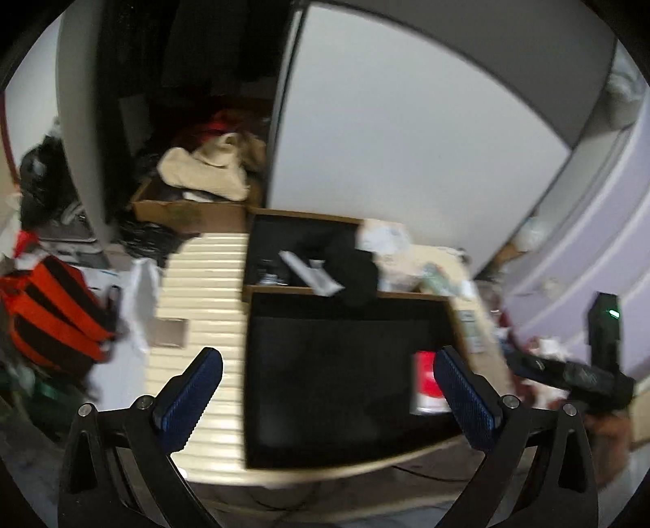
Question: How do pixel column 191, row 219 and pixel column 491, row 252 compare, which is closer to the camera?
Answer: pixel column 191, row 219

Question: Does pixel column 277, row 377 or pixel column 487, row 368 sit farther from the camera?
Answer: pixel column 487, row 368

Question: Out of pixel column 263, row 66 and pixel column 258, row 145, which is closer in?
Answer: pixel column 263, row 66

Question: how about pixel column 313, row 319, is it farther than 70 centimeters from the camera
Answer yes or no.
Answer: no

